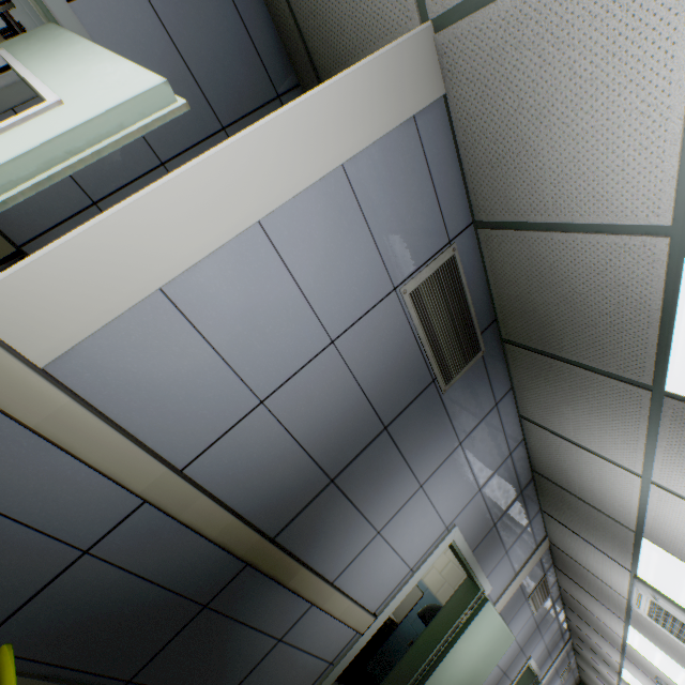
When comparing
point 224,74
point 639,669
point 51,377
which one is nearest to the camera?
point 51,377

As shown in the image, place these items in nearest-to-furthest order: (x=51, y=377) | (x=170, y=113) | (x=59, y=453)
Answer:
(x=170, y=113)
(x=51, y=377)
(x=59, y=453)

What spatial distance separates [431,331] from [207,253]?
1.47 metres

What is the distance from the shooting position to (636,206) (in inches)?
56.1

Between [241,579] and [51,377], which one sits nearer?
[51,377]

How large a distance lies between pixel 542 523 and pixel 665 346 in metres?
3.94

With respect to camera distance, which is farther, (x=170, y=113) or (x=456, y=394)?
(x=456, y=394)

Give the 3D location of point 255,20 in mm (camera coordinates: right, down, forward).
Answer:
(-581, -2142, 2281)

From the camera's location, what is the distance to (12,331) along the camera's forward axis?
1.13 metres

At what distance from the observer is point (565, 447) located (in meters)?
3.01

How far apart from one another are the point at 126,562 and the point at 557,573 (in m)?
6.65

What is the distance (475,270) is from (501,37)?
48.0 inches

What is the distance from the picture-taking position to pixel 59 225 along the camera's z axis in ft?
6.79

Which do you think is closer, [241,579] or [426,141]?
[426,141]

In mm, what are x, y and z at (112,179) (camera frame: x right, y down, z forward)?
(-1434, -1019, 2139)

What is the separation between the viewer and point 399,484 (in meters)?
2.61

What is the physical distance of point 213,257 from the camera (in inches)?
55.8

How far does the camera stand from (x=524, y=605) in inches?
212

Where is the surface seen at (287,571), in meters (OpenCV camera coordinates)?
(-0.35, 1.44, 2.15)

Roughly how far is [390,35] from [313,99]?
2.52ft

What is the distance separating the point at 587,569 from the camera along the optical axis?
4535 mm

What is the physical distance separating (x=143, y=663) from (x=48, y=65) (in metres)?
2.86

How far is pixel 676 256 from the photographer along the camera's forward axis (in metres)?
1.44
